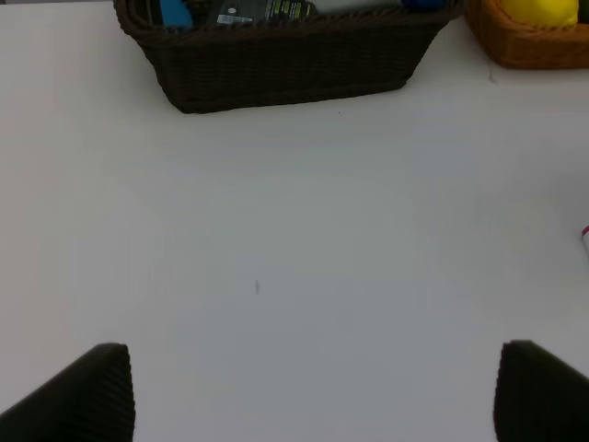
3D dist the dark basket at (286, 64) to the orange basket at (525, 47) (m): 0.262
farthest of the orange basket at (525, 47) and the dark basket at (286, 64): orange basket
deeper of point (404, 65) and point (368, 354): point (404, 65)
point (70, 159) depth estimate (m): 0.492
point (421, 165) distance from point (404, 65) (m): 0.100
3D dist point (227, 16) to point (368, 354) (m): 0.344
